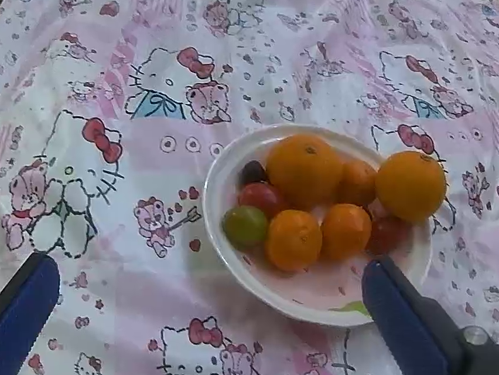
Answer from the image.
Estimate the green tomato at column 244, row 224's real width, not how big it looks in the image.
Approximately 3.1 centimeters.

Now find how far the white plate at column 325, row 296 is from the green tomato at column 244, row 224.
Approximately 8.2 centimeters.

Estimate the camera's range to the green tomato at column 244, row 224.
Approximately 25.2 centimeters.

